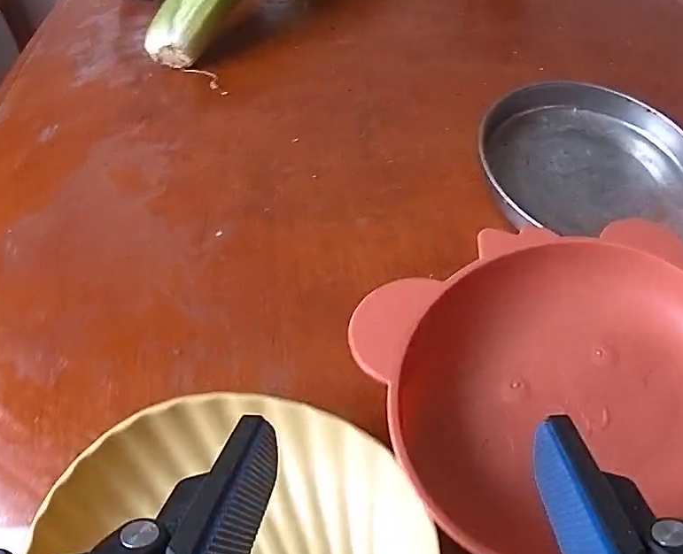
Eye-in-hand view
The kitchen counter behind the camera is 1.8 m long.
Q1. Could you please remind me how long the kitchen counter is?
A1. 1.8 m

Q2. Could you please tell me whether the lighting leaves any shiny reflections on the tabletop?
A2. Yes, some glossy reflections.

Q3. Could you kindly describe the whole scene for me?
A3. A glossy reddish-brown wooden table holds a yellow dish with a wavy rim, a red dish with ear-like tabs and a round grey metal pan. The pale cut end of a green vegetable lies near the top edge. Two gripper fingers, one black and one with a blue face, reach in from the bottom.

Q4. What is the depth value of the table seen at column 239, row 198 (millimetres)? No need to be exact.
A4. 281 millimetres

Q5. What's the distance from my viewpoint to the steel pan seen at column 593, row 164 (millimetres)? No need to be exact.
A5. 284 millimetres

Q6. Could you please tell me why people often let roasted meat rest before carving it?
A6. Resting helps the meat hold on to its juices, so less runs out when it is cut.

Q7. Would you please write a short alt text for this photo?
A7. A gripper hovers over a wooden table holding a yellow fluted dish, a red animal-shaped dish and a round metal pan.

